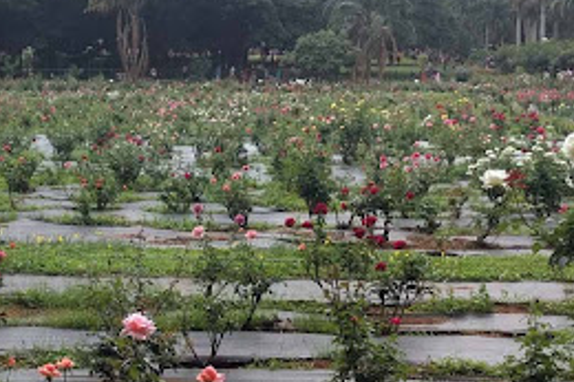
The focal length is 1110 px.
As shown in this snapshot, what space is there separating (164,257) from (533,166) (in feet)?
12.9

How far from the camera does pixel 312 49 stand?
35.6 m

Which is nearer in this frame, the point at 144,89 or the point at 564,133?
the point at 564,133

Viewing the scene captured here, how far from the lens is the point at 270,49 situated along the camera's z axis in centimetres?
4607

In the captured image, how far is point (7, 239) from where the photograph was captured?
954 centimetres

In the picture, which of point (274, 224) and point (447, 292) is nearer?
point (447, 292)

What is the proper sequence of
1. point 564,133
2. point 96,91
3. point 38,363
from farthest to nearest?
point 96,91 > point 564,133 > point 38,363

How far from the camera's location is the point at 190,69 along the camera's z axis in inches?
1641

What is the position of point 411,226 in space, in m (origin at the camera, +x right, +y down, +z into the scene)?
(1.21, 0.34, 11.07)

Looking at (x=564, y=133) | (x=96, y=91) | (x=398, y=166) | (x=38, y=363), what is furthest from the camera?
(x=96, y=91)

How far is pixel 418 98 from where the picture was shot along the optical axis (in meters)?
25.8

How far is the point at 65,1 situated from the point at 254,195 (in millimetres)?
33304

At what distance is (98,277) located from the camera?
768 centimetres

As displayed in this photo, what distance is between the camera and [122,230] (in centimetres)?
1040

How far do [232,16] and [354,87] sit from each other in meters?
12.1

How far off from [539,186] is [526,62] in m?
35.9

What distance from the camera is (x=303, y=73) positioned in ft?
121

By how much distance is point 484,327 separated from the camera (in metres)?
7.28

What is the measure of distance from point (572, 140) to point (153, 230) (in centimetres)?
642

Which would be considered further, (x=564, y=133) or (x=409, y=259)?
(x=564, y=133)

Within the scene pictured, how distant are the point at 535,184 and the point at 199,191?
11.3 feet

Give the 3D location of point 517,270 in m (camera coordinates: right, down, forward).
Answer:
(1.80, 0.62, 8.96)

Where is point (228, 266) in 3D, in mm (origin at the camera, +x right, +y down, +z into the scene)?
(-366, 467, 6896)
